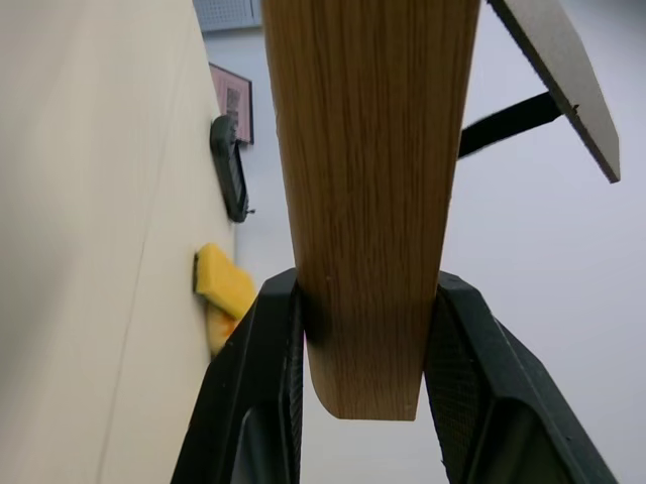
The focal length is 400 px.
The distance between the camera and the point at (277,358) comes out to 6 centimeters.
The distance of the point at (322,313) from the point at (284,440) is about 3 centimeters.
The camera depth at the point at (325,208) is 7 centimeters.
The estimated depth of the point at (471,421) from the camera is 6 centimeters.
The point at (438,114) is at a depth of 6 centimeters.
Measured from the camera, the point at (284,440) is 6 centimeters away.
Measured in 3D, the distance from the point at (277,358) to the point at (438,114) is 5 centimeters.
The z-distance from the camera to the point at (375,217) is 7 centimeters.
